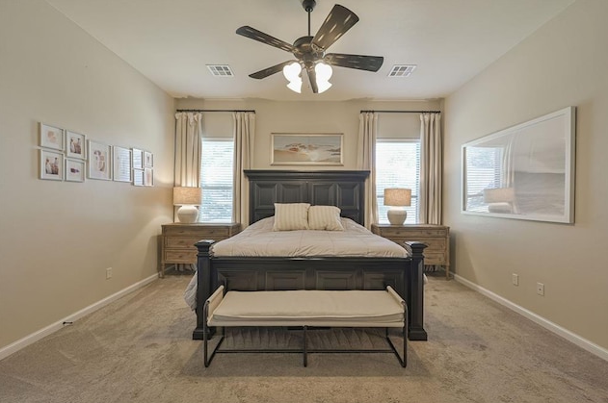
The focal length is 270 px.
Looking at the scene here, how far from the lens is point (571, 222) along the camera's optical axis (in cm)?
240

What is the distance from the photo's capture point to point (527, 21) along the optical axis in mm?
2670

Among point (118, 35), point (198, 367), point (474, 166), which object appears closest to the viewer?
point (198, 367)

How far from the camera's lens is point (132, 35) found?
2.95 metres

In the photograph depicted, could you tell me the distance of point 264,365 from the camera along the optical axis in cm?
205

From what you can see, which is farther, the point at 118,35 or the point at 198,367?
the point at 118,35

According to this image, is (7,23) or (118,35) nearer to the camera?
(7,23)

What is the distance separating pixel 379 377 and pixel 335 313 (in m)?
0.52

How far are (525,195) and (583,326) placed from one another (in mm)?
1293

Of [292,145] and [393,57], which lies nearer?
[393,57]

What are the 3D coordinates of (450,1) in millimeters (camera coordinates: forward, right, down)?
(2415, 1321, -1806)

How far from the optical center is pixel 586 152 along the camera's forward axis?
2.31 meters

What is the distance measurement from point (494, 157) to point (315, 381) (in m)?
3.32

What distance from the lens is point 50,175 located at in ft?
8.27

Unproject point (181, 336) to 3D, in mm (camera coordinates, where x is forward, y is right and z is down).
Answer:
(2504, -1141, 1259)

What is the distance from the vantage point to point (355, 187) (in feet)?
14.9

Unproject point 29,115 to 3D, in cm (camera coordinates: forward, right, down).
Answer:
(235, -239, -75)

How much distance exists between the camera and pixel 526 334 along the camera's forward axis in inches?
99.7

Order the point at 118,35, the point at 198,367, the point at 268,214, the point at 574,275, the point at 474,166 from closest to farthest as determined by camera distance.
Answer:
the point at 198,367 < the point at 574,275 < the point at 118,35 < the point at 474,166 < the point at 268,214

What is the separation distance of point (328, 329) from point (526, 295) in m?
2.23

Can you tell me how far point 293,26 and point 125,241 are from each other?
336 centimetres

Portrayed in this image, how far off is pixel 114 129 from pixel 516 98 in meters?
4.84

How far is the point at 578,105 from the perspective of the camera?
2.38m
